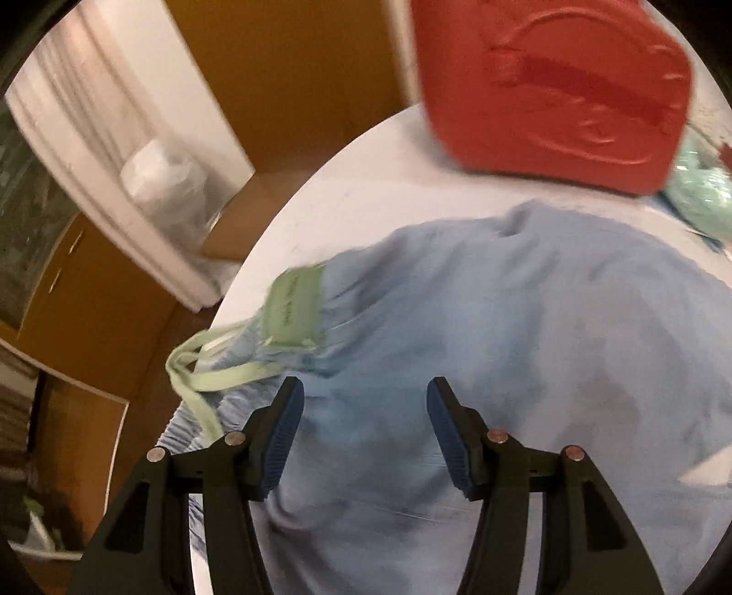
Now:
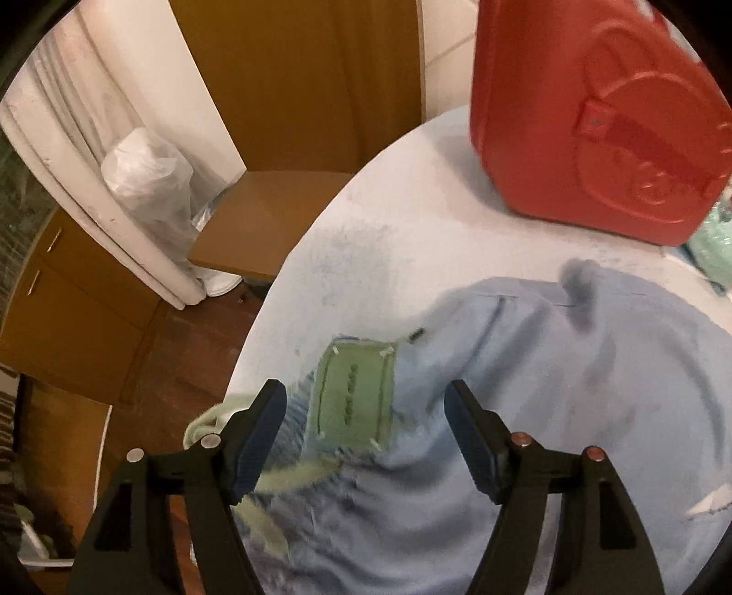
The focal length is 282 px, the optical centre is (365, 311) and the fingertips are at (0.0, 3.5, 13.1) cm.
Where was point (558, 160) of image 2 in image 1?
[486, 110]
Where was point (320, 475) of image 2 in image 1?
[263, 374]
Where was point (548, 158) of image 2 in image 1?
[476, 111]
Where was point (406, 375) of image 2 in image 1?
[337, 281]
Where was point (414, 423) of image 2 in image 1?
[342, 320]
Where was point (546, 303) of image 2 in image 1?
[483, 232]
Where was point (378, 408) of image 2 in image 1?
[311, 310]
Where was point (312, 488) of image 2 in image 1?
[254, 390]
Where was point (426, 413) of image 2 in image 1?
[354, 318]
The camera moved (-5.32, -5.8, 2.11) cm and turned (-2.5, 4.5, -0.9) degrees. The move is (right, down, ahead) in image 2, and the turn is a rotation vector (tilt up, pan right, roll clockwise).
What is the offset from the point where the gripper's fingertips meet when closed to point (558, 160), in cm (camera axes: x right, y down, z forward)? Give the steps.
Same point in image 1: (486, 110)
Lens distortion: too large to triangulate
Depth by eye ~ 14.6 cm
Right of the camera ~ 14.0 cm
Down from the camera ~ -10.9 cm
From the fingertips = (right, down, depth) - fingertips = (14.0, -10.9, 14.6) - (0.0, 3.5, 13.1) = (14.0, -14.4, 1.5) cm
Between the fingers? no
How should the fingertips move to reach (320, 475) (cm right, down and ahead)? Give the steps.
Same point in image 1: (263, 374)
Lens distortion: too large to triangulate
Depth by eye ~ 14.1 cm
Right of the camera ~ -2.6 cm
Down from the camera ~ 9.5 cm
From the fingertips = (right, down, depth) - fingertips = (-2.6, 9.5, 14.1) - (0.0, 3.5, 13.1) = (-2.6, 6.0, 1.0) cm
Between the fingers? no
